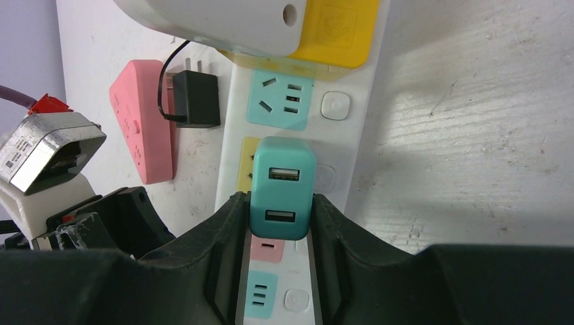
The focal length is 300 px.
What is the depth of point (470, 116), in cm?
15.0
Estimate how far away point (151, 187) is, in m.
0.383
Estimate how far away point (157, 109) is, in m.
0.305
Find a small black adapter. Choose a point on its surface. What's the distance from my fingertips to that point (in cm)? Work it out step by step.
Where the fingertips would meet: at (278, 198), depth ≈ 14.9 cm
Small black adapter: at (196, 89), depth ≈ 26.4 cm
Ahead = object depth - fingertip depth = 26.4 - 14.9 = 11.5 cm
Right of the fingertips ≈ -7.6 cm
Down from the fingertips ≈ -8.3 cm
Straight-line distance = √(ahead² + right² + down²) = √(11.5² + (-7.6)² + (-8.3)²) = 16.1 cm
